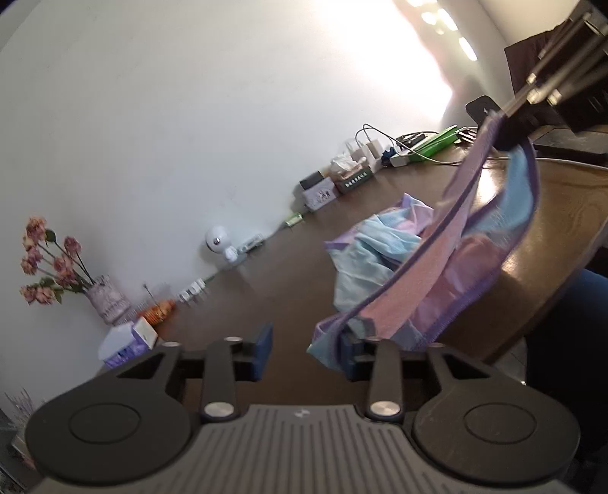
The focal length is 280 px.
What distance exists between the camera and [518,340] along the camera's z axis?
0.138m

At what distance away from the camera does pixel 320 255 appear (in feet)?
1.548

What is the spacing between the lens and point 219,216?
0.900m

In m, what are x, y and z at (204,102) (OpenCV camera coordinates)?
(-0.326, -0.498, 0.785)

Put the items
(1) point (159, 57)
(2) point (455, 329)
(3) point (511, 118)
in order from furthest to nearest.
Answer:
(1) point (159, 57), (2) point (455, 329), (3) point (511, 118)

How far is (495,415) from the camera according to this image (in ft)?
0.158

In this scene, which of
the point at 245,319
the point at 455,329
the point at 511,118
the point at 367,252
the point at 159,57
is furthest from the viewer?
the point at 159,57

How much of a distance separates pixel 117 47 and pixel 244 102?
60.5 cm

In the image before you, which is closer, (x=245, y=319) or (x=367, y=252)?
(x=367, y=252)

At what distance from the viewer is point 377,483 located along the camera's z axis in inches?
1.45

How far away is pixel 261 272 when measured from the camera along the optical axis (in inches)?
23.47

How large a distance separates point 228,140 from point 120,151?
404 mm

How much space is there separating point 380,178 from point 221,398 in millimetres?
734

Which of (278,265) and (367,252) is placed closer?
(367,252)

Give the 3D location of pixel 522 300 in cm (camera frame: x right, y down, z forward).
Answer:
(15.1, 3.1, 15.3)

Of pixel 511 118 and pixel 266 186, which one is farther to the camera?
pixel 266 186

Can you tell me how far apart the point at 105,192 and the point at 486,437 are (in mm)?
1123

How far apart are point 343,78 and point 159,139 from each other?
0.647 meters

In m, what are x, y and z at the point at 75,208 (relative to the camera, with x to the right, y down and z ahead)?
(-0.885, -0.183, 0.820)

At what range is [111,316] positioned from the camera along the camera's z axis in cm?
83.3

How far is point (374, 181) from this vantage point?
72.4cm

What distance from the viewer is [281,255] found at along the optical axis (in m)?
0.623

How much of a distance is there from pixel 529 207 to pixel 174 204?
94.3 centimetres
